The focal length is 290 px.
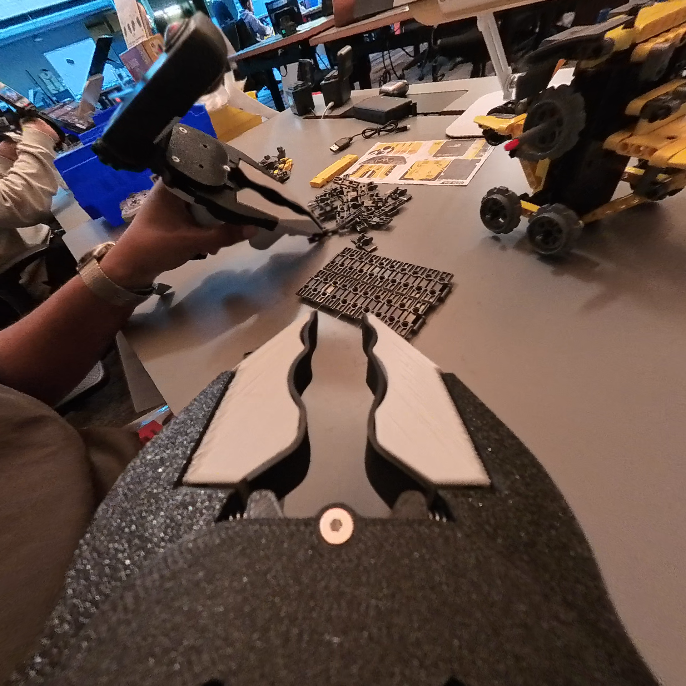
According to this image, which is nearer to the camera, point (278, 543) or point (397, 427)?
point (278, 543)

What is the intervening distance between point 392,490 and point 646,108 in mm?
256

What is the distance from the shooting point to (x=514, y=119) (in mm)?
236

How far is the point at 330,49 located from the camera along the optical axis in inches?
82.98

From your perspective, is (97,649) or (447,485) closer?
(97,649)

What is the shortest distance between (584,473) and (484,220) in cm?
21.2

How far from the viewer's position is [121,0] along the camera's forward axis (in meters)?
0.957

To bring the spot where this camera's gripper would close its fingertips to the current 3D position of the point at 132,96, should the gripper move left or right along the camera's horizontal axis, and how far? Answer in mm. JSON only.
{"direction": "left", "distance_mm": 142}

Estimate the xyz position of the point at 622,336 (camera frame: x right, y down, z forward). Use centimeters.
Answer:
(17.3, -0.4, 17.8)

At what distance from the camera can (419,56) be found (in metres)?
3.379

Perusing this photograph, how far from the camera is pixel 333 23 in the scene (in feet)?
6.090

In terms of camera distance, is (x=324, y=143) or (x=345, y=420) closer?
(x=345, y=420)

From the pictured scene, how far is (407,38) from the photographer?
1.734 m

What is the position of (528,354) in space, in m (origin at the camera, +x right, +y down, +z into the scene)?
(0.120, 0.008, 0.186)

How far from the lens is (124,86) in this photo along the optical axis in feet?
9.710

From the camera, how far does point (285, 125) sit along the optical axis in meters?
0.707

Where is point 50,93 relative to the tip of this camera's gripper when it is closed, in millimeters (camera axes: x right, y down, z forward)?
(-4380, -3718, 4158)

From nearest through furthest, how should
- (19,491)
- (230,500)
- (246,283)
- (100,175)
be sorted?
1. (230,500)
2. (19,491)
3. (246,283)
4. (100,175)

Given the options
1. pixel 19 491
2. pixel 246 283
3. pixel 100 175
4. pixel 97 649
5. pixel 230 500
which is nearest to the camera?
pixel 97 649

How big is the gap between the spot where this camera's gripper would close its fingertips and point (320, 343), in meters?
0.088

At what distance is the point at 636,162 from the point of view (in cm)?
28.0

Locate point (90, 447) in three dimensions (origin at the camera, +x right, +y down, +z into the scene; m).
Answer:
(-0.213, 0.088, 0.242)

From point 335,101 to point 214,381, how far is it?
0.830 metres

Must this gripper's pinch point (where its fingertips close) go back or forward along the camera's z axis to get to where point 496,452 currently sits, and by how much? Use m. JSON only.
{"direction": "back", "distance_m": 0.083}

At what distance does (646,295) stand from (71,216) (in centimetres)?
105.3

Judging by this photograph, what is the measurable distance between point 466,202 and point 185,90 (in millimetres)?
267

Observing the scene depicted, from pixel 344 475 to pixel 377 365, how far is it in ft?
0.319
